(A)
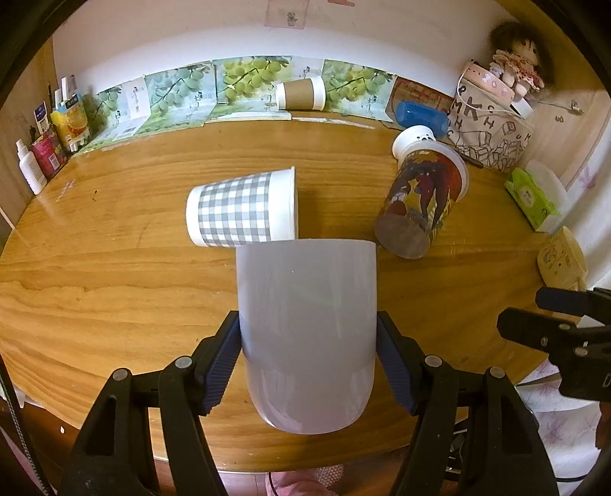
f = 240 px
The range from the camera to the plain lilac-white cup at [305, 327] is 8.5 centimeters.
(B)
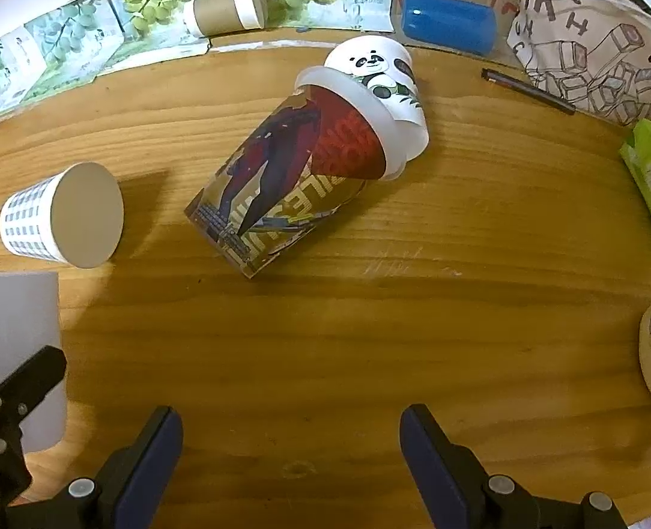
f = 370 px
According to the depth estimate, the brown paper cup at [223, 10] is 33.3 centimeters from the camera.
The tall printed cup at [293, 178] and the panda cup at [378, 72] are 11.6 centimeters apart.
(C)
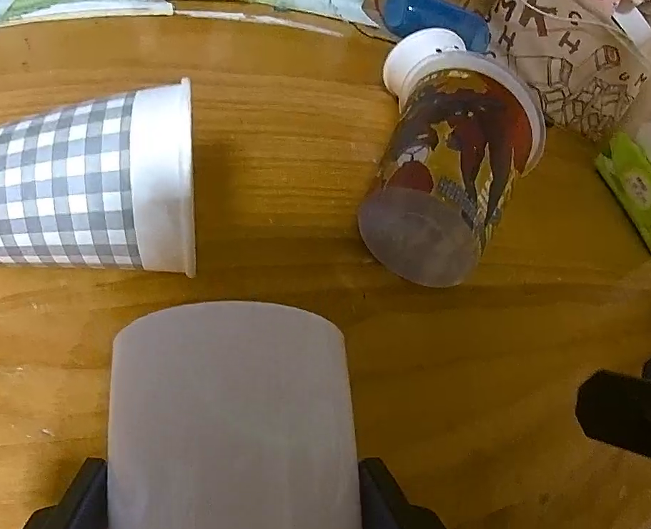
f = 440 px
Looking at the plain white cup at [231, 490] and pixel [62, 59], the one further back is pixel [62, 59].
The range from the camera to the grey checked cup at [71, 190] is 11.0 centimeters.
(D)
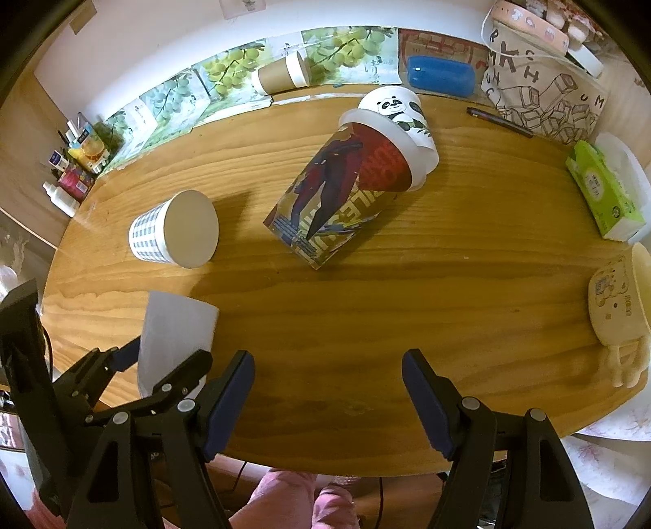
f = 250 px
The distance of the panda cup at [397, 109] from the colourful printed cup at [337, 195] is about 12.2 centimeters.
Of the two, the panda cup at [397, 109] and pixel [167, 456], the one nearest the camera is pixel [167, 456].
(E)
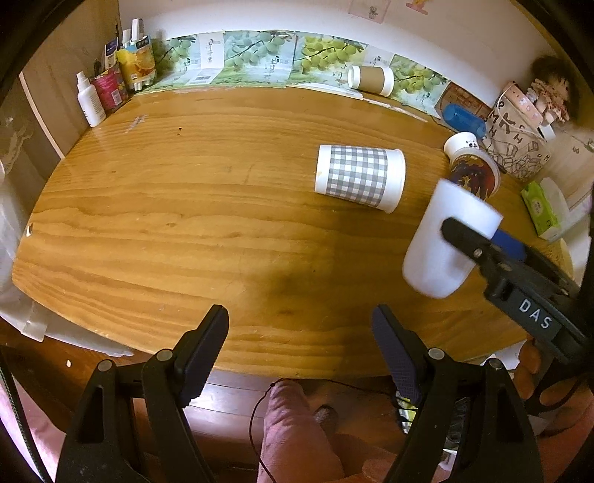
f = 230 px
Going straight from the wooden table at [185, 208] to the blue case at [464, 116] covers 57.9 centimeters.
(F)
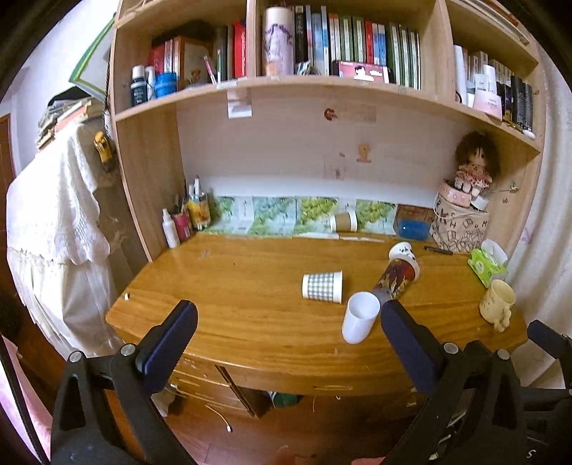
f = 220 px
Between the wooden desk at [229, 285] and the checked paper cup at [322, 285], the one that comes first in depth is the checked paper cup.
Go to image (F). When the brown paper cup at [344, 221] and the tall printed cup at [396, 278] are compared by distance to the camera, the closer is the tall printed cup.
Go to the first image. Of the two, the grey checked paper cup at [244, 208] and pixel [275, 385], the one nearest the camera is pixel [275, 385].
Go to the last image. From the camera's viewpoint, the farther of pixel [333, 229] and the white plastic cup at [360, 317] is pixel [333, 229].
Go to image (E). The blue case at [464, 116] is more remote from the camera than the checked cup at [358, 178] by 15.1 centimeters.
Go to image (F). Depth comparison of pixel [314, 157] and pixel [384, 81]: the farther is pixel [314, 157].
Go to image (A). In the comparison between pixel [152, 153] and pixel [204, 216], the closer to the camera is pixel [204, 216].
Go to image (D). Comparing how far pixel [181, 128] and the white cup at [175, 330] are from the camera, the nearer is the white cup at [175, 330].
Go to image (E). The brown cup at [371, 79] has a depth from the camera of 34.2 centimeters.
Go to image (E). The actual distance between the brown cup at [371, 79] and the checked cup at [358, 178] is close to 31.3 centimeters.
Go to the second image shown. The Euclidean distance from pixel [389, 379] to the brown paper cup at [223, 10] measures 40.4 centimeters.
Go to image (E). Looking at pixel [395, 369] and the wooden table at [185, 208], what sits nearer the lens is pixel [395, 369].
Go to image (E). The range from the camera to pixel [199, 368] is 7.5 centimeters.
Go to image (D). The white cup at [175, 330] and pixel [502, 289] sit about 26.3 centimeters from each other.
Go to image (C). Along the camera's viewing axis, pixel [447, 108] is 19.3 centimeters out.
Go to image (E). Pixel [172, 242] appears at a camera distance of 20.3 centimeters.
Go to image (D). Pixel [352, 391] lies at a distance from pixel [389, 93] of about 26.8 centimeters.
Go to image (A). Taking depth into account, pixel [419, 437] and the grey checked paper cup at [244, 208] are 15.5 centimeters apart.
